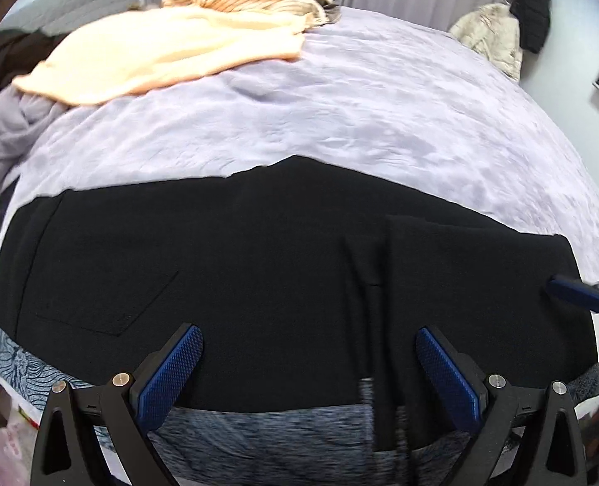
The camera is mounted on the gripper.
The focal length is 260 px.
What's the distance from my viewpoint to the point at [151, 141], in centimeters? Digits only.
23.2
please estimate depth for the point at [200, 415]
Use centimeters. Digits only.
9.5
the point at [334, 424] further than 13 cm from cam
No
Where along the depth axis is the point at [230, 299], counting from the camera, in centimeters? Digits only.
13.4
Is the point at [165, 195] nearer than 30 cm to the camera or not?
Yes
